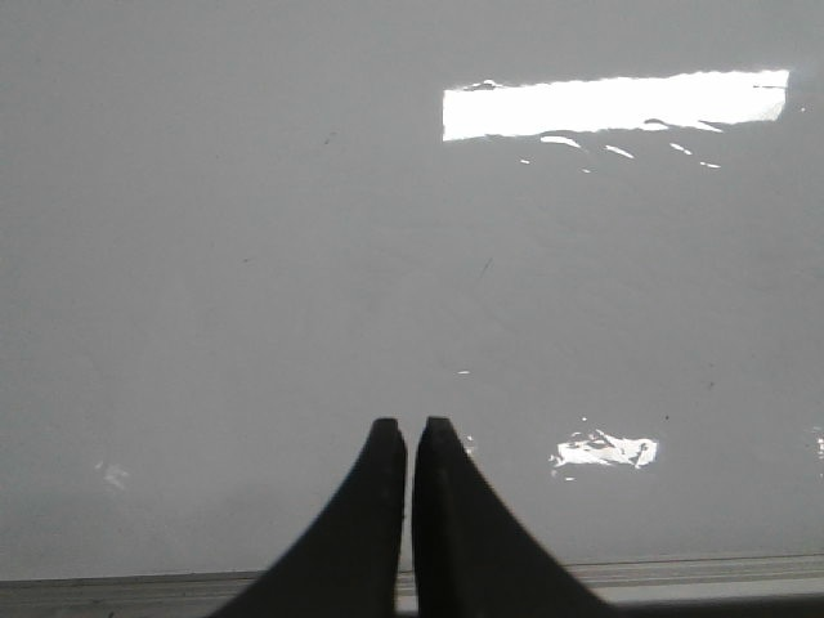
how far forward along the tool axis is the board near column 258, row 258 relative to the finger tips Around 175mm to go.
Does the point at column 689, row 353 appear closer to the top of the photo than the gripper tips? Yes.
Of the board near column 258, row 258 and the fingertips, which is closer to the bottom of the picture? The fingertips are closer to the bottom edge than the board near column 258, row 258.
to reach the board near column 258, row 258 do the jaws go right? no
